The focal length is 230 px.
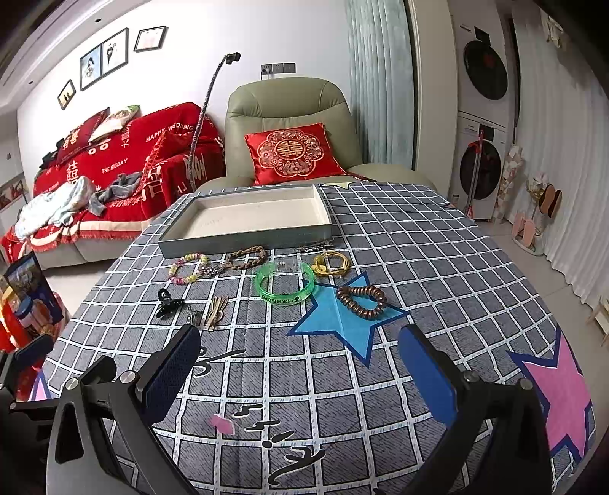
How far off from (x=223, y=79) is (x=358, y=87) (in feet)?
3.326

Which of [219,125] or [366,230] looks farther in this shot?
[219,125]

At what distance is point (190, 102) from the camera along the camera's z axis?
1322 mm

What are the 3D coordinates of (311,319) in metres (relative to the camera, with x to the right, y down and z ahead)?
(0.015, 0.065, 0.248)

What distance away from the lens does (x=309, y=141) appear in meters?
1.037

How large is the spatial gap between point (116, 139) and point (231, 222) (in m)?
1.777

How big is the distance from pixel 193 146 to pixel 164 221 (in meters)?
0.514

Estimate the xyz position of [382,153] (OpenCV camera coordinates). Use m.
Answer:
(0.476, -0.605, 1.171)

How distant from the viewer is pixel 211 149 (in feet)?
4.451

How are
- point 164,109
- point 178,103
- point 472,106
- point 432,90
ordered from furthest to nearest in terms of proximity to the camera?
point 178,103 > point 164,109 > point 472,106 > point 432,90

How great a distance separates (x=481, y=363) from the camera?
0.170 m

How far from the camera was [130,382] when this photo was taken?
0.058 metres

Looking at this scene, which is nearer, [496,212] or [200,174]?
[200,174]

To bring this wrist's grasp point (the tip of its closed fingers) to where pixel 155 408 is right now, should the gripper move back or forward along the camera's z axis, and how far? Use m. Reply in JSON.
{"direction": "back", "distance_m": 0.071}

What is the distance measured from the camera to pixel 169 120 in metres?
1.279

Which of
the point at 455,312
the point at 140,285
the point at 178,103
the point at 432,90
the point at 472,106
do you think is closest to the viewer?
the point at 455,312

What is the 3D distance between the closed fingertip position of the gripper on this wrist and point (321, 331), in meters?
0.115

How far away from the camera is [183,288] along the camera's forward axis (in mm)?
299

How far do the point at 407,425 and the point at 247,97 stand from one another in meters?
1.484

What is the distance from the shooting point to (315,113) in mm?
1173

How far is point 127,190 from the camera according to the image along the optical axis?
103.3 cm

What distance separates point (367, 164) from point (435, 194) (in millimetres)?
621

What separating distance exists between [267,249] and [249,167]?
0.953 m

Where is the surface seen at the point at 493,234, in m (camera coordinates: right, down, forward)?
(1.620, -0.209, 1.431)

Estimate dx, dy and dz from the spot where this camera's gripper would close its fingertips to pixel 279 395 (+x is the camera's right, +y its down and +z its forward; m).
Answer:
(-0.017, 0.081, 0.049)

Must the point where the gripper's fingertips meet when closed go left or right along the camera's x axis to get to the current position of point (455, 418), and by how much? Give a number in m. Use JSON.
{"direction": "right", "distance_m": 0.047}
